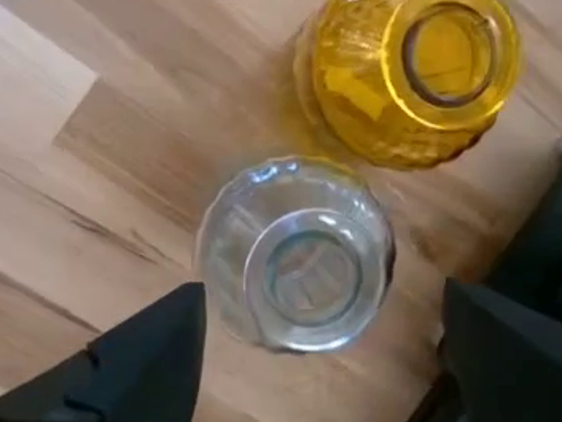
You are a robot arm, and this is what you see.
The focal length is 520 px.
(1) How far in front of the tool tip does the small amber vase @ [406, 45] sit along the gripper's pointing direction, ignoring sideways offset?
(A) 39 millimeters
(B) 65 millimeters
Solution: (A)
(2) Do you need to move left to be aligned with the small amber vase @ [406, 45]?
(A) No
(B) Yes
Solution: (A)
